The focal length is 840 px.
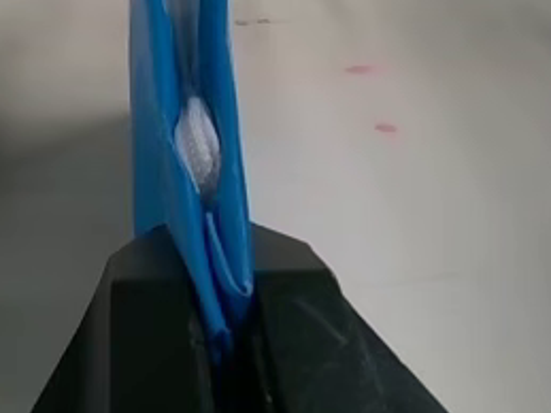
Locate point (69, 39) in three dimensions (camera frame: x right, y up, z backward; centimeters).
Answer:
(-7.2, 5.9, -28.8)

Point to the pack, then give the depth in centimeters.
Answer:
(175, 81), 9.5 centimeters

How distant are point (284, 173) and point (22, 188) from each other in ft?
0.232

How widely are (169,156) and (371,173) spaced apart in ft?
0.502

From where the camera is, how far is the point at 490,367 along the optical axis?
18.1 cm

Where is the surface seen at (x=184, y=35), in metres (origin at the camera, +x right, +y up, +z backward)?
(-0.011, 0.021, -0.101)

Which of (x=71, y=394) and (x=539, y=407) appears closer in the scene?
(x=71, y=394)

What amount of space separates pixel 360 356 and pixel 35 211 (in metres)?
0.156

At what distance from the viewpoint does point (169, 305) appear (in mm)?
72

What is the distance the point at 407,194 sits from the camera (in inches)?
8.93

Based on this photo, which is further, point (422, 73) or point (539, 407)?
point (422, 73)

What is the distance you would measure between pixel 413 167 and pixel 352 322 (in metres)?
0.168

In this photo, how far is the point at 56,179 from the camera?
0.222 metres

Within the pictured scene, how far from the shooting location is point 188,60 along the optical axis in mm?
99

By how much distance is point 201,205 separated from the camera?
0.081 m

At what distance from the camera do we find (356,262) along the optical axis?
0.205 metres

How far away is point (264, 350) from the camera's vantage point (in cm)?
7.0

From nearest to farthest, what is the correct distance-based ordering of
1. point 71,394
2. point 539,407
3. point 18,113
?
point 71,394 → point 539,407 → point 18,113
